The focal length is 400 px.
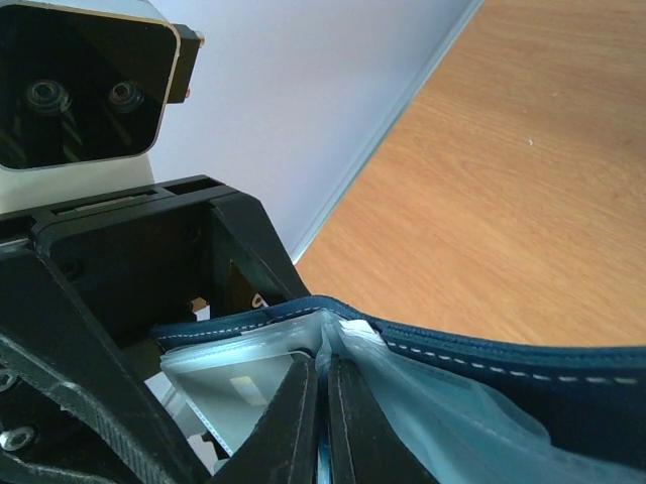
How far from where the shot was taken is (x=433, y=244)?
48.7cm

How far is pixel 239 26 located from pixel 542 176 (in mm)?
400

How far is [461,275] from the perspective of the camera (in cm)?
44.9

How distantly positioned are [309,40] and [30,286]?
21.15 inches

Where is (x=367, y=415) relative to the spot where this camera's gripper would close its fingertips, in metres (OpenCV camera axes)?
(0.007, -0.005, -0.031)

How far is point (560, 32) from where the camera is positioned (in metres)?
0.47

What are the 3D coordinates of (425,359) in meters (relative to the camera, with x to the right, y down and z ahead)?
(0.020, 0.023, 0.075)

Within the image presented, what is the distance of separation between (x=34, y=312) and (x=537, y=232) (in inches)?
17.06

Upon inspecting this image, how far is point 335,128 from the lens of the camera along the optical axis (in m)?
0.64

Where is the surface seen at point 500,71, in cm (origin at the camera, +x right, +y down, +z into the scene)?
(23.1, -21.6, 50.6)

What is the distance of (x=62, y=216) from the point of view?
0.384ft

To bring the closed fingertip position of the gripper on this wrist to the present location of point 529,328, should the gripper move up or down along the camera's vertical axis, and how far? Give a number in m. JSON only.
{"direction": "down", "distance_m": 0.053}

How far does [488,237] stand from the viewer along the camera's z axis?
17.46 inches

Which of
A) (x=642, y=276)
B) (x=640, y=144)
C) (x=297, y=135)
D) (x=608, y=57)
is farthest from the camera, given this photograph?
(x=297, y=135)

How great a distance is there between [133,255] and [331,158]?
555mm

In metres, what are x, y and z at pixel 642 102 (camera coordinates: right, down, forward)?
(0.315, -0.134, 0.385)

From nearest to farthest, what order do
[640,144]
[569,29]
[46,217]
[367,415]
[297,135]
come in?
[367,415] → [46,217] → [640,144] → [569,29] → [297,135]

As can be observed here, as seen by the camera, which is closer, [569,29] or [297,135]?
[569,29]

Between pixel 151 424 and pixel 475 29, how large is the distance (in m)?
0.64

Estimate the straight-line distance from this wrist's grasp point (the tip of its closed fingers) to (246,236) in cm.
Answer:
5.8

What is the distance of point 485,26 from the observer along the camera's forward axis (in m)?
0.55

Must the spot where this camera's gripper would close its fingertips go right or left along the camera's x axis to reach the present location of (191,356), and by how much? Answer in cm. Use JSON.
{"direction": "left", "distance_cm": 3.7}

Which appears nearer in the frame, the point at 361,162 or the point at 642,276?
the point at 642,276

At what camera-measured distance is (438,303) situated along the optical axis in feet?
1.50

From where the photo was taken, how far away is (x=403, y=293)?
49.2 centimetres

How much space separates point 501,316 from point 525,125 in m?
0.22

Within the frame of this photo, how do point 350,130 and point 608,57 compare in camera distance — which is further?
point 350,130
